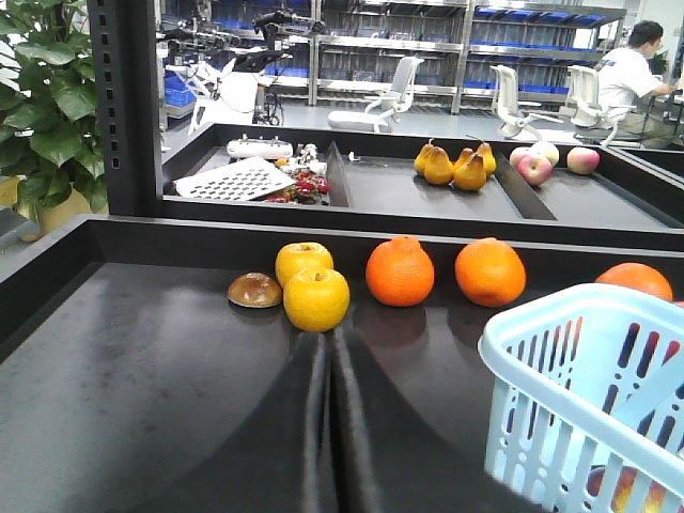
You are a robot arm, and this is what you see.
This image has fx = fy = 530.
Tell me the distance from the camera to the spot at pixel [91, 184].

217.9 cm

In this image, which is closer: the spot at pixel [259, 229] or the potted plant at [48, 107]?

the spot at pixel [259, 229]

For the spot at pixel [502, 276] and the spot at pixel [632, 472], how much farther from the camera is the first?

38.3 cm

